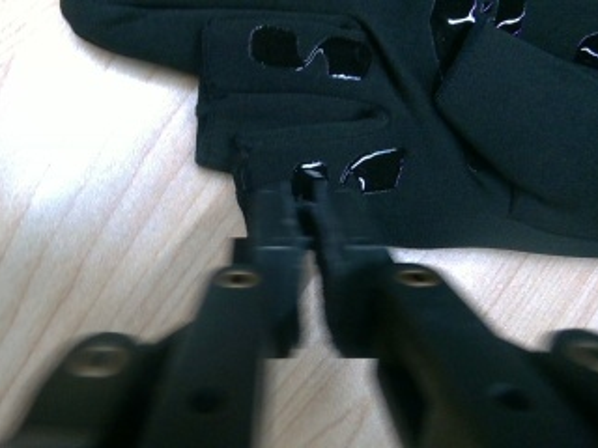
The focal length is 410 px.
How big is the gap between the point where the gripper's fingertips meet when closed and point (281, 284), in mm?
37

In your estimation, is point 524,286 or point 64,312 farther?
point 524,286

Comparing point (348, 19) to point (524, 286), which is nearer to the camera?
point (348, 19)

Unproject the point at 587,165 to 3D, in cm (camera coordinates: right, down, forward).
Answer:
(8.1, -1.7, 11.8)

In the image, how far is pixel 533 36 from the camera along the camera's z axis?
0.402 feet

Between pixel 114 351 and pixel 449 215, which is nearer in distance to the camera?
pixel 114 351

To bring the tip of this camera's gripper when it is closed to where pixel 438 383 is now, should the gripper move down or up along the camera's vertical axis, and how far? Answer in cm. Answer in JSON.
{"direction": "down", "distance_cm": 1.9}

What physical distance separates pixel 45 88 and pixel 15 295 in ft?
0.19

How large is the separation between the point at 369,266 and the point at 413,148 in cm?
4.1

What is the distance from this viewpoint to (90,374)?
0.178 ft

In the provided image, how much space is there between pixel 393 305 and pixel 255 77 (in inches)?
2.49

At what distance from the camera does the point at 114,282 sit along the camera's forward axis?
0.350 feet

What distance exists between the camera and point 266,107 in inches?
3.91

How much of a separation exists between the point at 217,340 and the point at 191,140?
0.231ft

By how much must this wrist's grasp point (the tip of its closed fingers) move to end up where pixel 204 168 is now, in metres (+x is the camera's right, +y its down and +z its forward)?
(-0.030, -0.018, 0.001)

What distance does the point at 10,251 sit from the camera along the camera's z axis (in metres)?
0.10

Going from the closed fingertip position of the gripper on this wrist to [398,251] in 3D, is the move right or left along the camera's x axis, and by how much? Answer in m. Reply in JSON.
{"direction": "right", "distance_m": 0.022}

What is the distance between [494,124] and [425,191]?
0.03m

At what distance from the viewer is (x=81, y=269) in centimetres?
10.6

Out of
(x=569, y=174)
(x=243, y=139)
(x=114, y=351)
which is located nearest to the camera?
(x=114, y=351)

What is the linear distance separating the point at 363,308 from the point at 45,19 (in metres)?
0.12

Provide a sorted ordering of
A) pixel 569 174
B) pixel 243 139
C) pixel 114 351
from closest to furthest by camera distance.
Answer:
pixel 114 351
pixel 243 139
pixel 569 174

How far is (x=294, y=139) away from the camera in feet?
0.32

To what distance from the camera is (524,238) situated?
0.398 feet

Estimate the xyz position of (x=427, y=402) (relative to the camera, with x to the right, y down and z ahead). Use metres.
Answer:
(0.018, 0.026, 0.059)

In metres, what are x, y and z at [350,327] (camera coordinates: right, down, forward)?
(0.010, 0.020, 0.080)

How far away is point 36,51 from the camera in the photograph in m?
0.11
